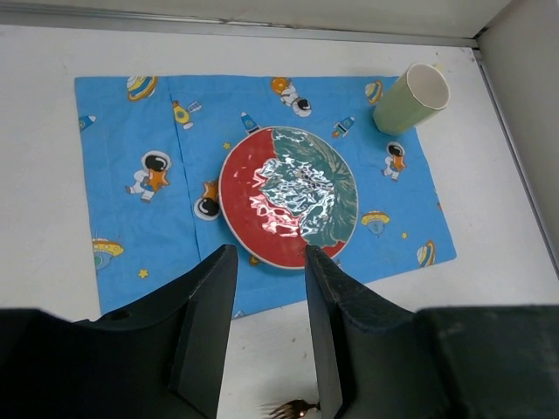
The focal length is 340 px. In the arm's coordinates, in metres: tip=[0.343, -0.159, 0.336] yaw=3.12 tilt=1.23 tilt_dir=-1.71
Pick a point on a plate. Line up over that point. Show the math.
Plate: at (288, 197)
Where the gripper would land: (197, 301)
Offset right in the picture ~ 0.120 m
Offset up in the picture ~ 0.151 m
Picture right, in the arm's axes = (cos(yaw), sin(yaw)) = (cos(3.12), sin(3.12)) = (-1.000, 0.022)
Picture up, in the arm's axes = (-sin(yaw), cos(yaw)) = (-0.022, -1.000)
Move = offset right * picture right + offset up * picture up = 0.120 * (-1.000, 0.022) + 0.151 * (-0.022, -1.000) = (-0.123, -0.148) m
New position = tip + move = (0.343, -0.159) + (-0.123, -0.148) = (0.220, -0.307) m
Distance to move = sqrt((-0.123)**2 + (-0.148)**2) = 0.192 m
Already lined up (within 0.02 m)? 0.192 >= 0.02, so no
